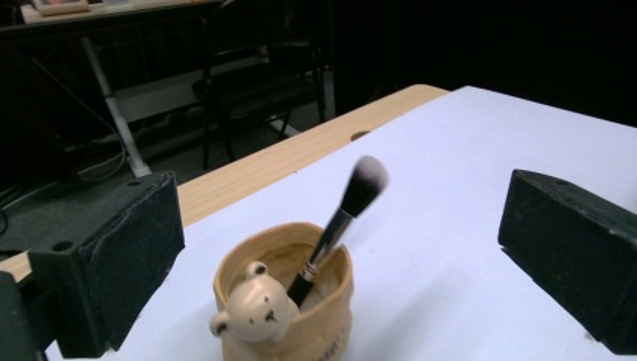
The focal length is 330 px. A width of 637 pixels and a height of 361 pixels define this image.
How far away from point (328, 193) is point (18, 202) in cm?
163.5

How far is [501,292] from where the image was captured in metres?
0.24

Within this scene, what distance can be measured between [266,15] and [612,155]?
94.4 cm

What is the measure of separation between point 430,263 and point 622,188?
0.801 ft

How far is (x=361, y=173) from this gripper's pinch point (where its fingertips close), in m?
0.07

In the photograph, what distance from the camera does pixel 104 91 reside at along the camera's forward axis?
1269mm

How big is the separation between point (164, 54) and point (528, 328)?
1715 mm

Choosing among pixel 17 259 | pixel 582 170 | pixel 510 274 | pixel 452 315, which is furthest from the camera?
pixel 582 170

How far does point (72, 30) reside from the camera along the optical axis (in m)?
0.77

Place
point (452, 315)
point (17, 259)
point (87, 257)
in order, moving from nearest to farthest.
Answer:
point (87, 257) < point (452, 315) < point (17, 259)

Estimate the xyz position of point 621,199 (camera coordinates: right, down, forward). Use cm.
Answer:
(30.4, 1.9, 32.2)

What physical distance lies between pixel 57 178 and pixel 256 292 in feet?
5.38

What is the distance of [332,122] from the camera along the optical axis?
526mm

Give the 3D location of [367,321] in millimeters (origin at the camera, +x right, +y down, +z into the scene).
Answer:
(35, 99, 227)

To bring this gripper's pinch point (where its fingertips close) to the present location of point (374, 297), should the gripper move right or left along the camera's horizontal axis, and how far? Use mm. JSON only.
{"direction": "right", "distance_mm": 33}

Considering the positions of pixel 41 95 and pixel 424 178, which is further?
pixel 41 95

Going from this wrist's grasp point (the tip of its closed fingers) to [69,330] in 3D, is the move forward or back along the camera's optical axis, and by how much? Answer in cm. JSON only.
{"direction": "back", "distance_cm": 5.3}

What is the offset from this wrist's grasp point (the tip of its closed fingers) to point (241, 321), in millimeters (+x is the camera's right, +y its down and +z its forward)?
(-42, 52, 23)

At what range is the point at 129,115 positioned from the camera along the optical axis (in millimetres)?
1404

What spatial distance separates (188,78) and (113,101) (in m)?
0.33

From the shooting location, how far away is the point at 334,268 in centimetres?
19.7

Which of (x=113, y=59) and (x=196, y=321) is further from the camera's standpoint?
(x=113, y=59)

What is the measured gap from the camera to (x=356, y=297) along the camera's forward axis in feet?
0.80

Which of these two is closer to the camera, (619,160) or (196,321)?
(196,321)

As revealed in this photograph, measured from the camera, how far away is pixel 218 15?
2.937ft

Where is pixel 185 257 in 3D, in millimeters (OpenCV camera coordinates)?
(-113, 67, 279)

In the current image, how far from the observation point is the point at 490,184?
35.2cm
